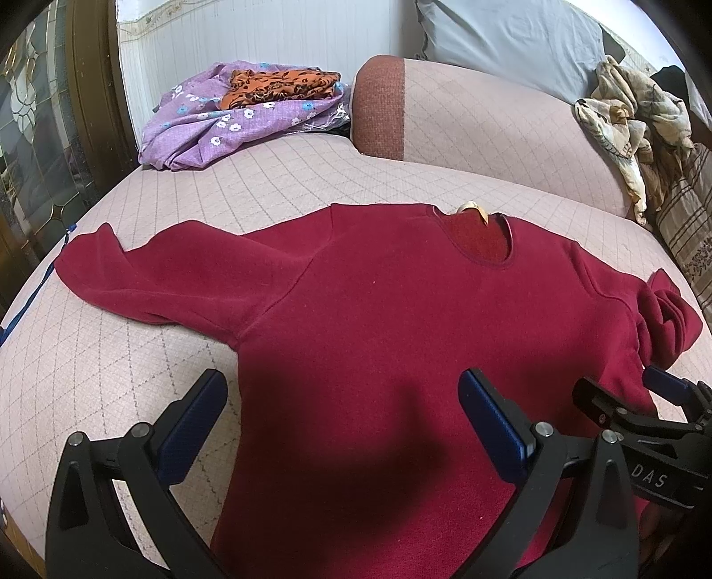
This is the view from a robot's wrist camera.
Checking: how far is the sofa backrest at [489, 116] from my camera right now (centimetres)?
37.5cm
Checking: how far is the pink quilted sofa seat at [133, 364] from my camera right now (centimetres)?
15.4cm
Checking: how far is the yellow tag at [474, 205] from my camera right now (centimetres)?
26.2cm
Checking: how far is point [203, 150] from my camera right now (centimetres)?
37.1cm
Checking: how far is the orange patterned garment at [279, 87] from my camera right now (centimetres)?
47.8cm
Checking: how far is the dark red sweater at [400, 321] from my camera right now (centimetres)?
17.3cm
